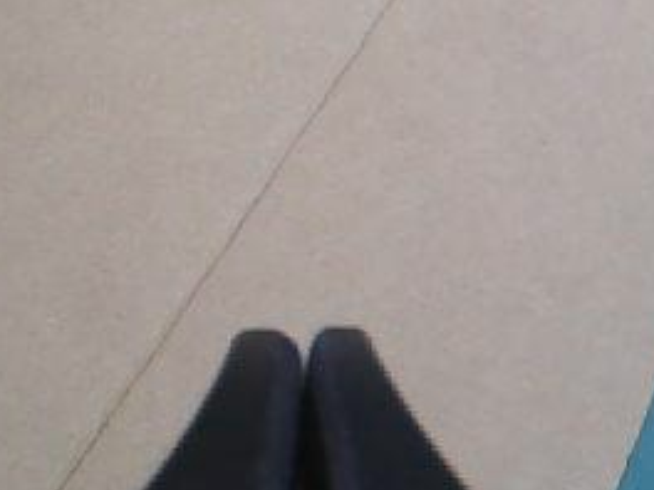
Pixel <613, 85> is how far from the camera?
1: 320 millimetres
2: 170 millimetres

1: 320 millimetres

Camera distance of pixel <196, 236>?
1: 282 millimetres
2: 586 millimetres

1: 282 millimetres

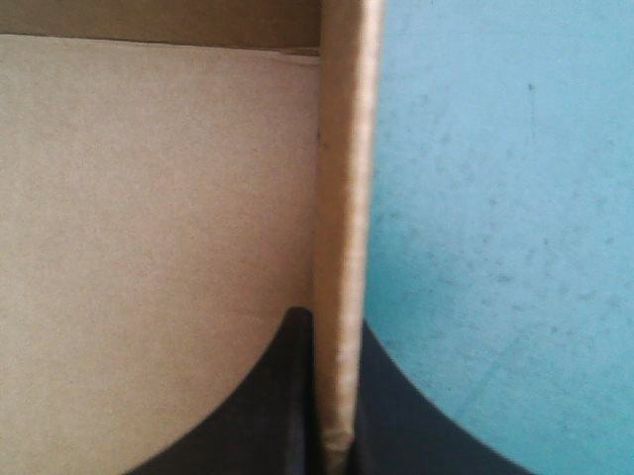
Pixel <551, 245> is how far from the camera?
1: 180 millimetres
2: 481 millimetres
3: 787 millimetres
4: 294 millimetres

1: 180 millimetres

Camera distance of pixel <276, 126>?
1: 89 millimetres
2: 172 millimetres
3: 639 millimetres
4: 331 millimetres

2: 172 millimetres

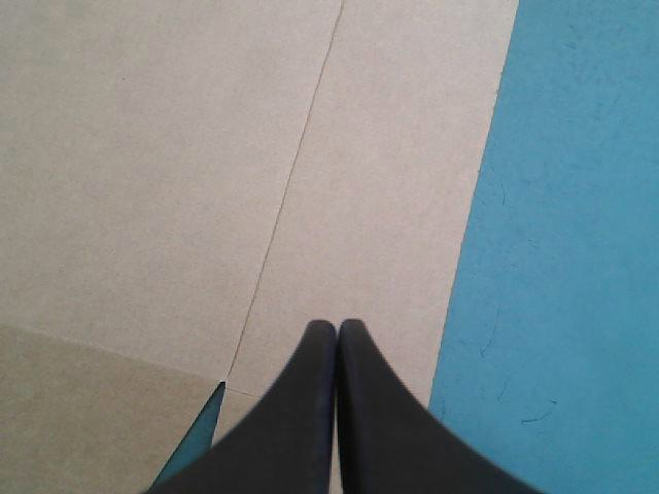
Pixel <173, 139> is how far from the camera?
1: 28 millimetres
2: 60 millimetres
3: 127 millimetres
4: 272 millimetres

4: 272 millimetres

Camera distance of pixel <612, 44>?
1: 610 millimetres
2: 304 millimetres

2: 304 millimetres

